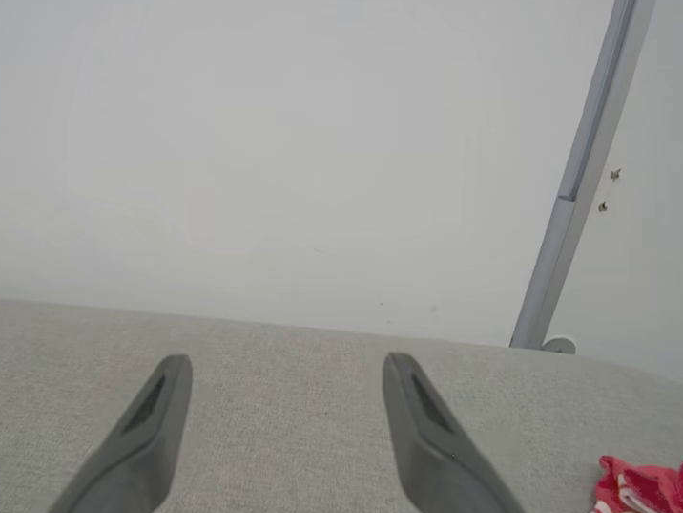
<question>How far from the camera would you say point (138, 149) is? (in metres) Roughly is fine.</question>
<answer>The depth is 0.53m.</answer>
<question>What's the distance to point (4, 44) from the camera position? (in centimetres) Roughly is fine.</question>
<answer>I'd say 48cm.</answer>
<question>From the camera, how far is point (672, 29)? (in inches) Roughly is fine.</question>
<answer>About 21in.</answer>
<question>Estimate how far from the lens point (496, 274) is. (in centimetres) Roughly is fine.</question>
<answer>59cm.</answer>
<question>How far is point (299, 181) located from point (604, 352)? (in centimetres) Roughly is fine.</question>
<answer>I'd say 48cm.</answer>
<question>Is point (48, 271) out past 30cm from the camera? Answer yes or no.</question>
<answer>yes</answer>
